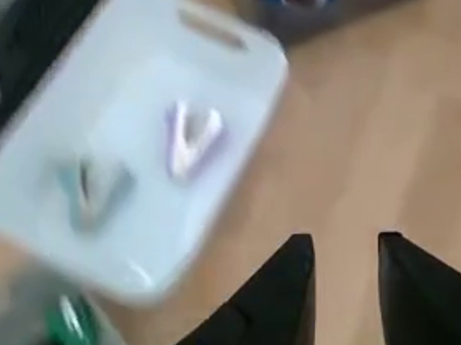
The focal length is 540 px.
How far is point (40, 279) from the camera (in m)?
0.36
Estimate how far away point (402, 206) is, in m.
0.42
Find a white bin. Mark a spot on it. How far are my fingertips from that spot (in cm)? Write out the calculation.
Where the fingertips would meet: pixel (342, 251), depth ≈ 11.0 cm
White bin: pixel (131, 143), depth ≈ 42.2 cm
Ahead = object depth - fingertip depth = 42.2 - 11.0 = 31.2 cm
Right of the fingertips ≈ -13.7 cm
Down from the fingertips ≈ -3.0 cm
Distance = sqrt(ahead^2 + right^2 + down^2) = sqrt(31.2^2 + (-13.7)^2 + (-3.0)^2) = 34.2 cm
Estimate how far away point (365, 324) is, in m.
0.39
